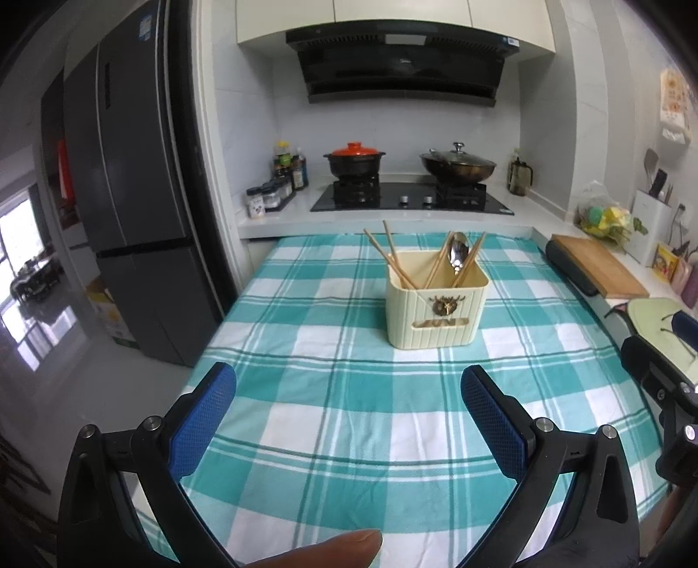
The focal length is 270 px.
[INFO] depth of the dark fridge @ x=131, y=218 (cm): 81.9
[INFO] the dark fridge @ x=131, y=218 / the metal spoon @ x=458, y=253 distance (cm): 116.9
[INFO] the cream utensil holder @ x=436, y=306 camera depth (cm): 38.4
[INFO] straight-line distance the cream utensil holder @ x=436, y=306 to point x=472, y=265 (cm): 12.1
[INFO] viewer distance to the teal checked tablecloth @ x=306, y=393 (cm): 38.0
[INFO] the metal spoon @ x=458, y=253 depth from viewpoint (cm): 45.1
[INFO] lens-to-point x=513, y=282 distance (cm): 57.2
